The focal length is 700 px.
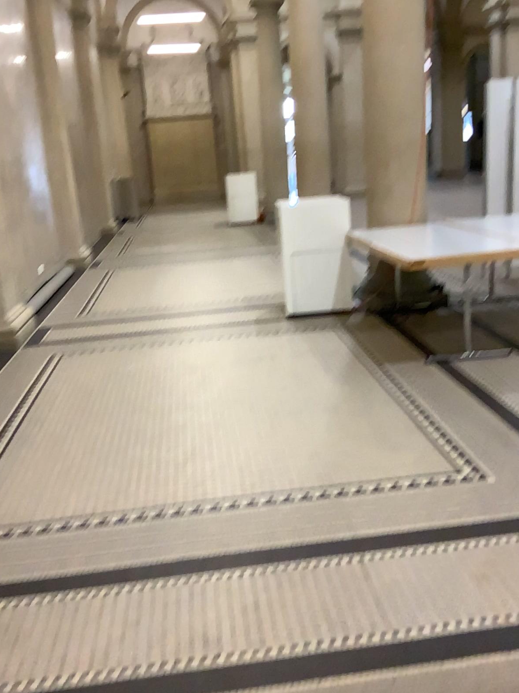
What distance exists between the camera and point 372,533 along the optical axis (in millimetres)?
2829

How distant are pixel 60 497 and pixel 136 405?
1226 millimetres

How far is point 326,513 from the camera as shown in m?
3.01

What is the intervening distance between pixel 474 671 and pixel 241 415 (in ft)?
7.63

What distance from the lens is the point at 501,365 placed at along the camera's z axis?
4737mm

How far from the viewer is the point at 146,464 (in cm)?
364

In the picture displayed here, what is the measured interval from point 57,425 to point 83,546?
59.0 inches

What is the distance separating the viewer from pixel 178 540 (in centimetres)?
290

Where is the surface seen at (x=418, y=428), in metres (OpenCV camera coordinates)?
(0.87, 0.45, 3.85)

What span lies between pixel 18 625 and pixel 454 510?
1.74 meters

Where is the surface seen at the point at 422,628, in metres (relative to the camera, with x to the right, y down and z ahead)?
(0.52, 0.90, 2.26)

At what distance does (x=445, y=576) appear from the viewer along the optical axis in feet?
8.33

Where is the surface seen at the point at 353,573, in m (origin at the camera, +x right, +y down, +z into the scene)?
(0.34, 0.83, 2.59)

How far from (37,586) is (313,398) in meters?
2.20

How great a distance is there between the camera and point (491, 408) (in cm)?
404

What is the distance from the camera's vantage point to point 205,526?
299 centimetres

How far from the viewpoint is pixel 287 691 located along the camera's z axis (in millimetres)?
2052
